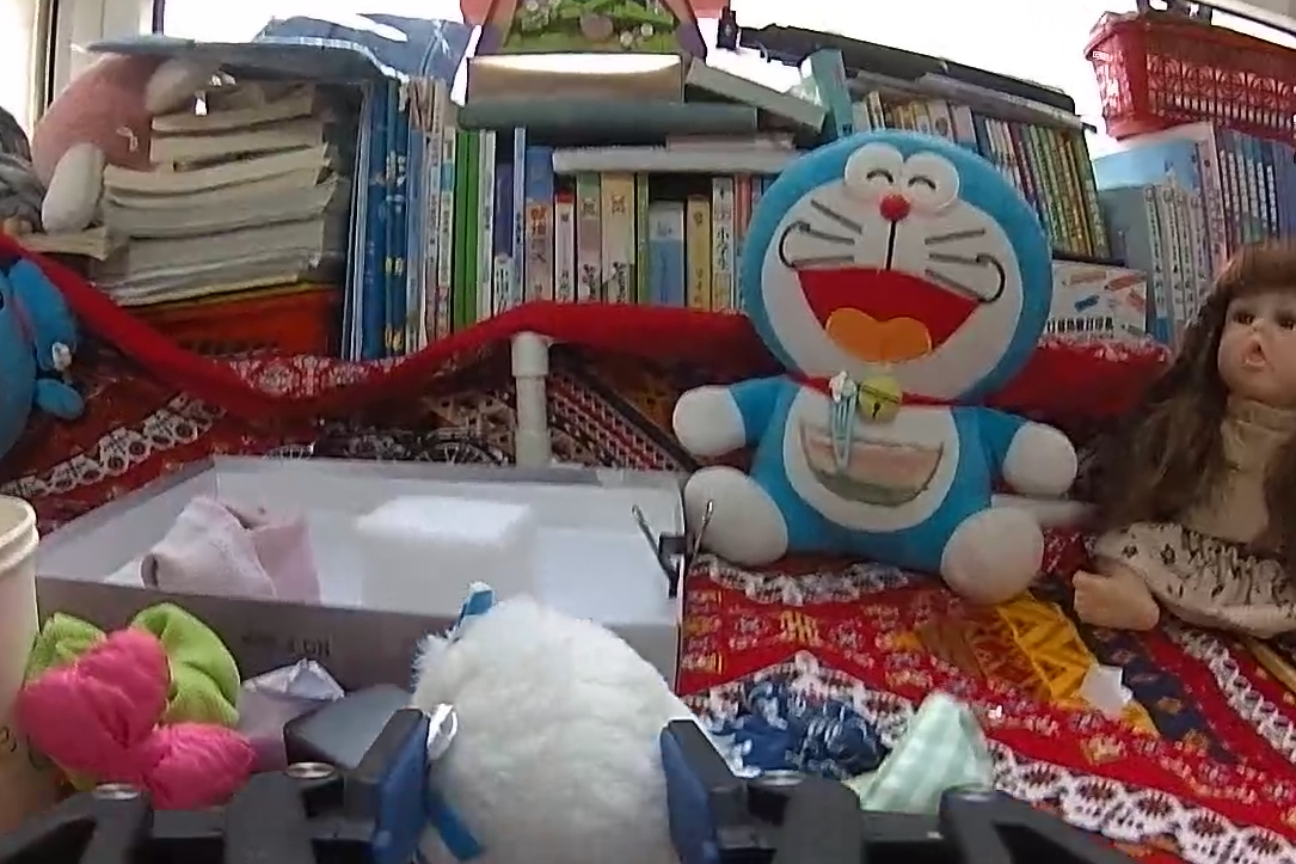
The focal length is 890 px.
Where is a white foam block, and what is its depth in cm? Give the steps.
Position in the image: (424, 547)
Opposite edges: (362, 555), (534, 555)
Span in the image = 534 - 362 = 172 px
Real span ≈ 6.8 cm
Depth = focal length * real span / span in the image = 890 * 6.8 / 172 = 35.2 cm
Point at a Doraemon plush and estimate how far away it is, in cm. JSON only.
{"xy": [896, 273], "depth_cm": 41.3}
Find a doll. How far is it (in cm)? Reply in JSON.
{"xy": [1247, 504], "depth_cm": 36.7}
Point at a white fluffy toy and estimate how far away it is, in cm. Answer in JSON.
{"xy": [551, 839], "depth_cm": 11.8}
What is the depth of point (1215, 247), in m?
0.527
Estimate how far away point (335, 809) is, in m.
0.098
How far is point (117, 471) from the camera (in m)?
0.624
